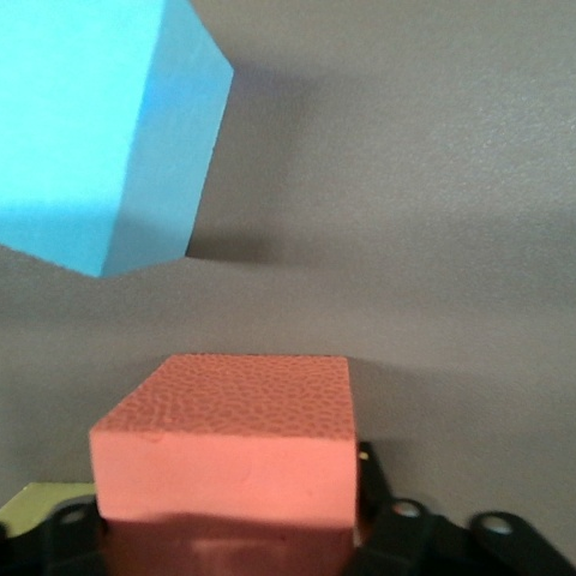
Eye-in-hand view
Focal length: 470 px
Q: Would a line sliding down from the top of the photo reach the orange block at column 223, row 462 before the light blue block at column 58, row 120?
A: No.
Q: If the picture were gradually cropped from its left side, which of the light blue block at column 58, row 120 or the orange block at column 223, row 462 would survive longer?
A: The orange block.
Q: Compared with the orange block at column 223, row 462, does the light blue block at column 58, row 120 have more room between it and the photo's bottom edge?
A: Yes.
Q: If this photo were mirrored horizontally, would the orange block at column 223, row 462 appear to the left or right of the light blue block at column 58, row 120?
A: Left.
